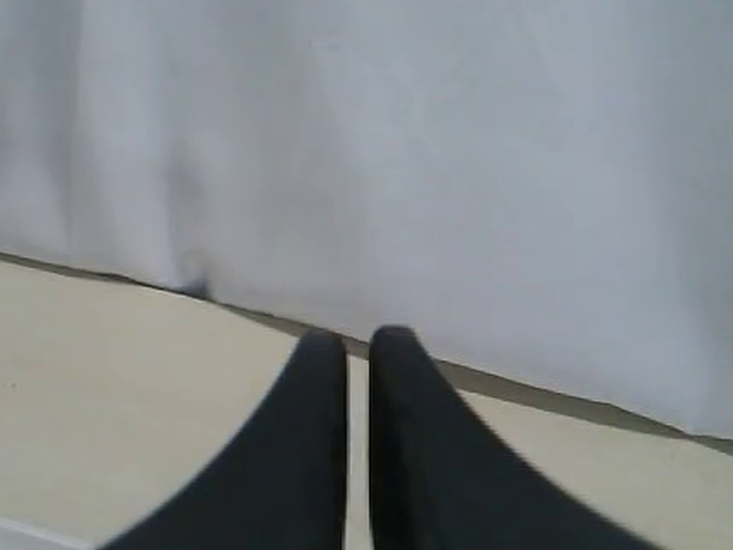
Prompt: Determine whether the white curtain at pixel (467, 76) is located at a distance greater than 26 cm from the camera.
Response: Yep

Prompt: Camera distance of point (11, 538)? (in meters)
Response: I'd say 0.487 m.

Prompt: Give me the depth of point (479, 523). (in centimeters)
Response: I'd estimate 7.0 cm.

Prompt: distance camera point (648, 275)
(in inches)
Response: About 23.6 in.

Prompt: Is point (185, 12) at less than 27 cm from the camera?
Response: Nope

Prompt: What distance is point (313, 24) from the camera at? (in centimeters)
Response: The depth is 57.4 cm.

